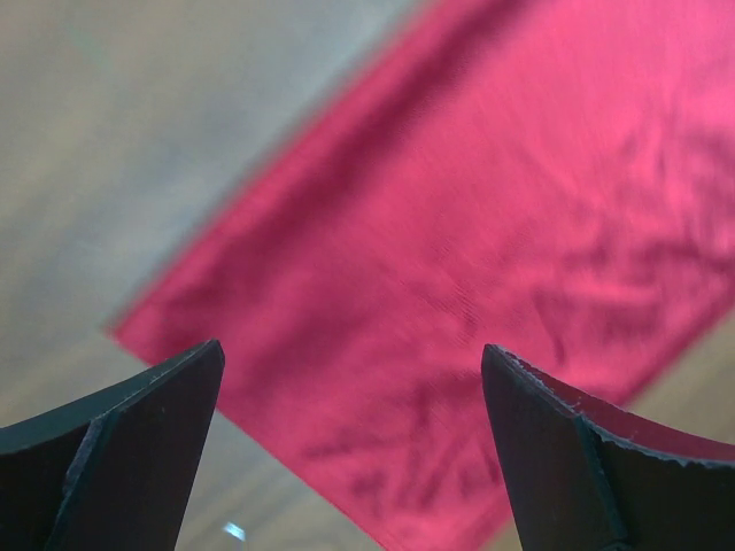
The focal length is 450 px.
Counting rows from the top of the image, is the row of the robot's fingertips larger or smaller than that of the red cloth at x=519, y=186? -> The row number is larger for the robot's fingertips.
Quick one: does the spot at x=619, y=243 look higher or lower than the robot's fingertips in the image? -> In the image, the spot at x=619, y=243 appears higher than the robot's fingertips.
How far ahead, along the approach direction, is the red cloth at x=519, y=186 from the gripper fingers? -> Something like 11.0 centimeters.
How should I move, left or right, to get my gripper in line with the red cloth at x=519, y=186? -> That's right.
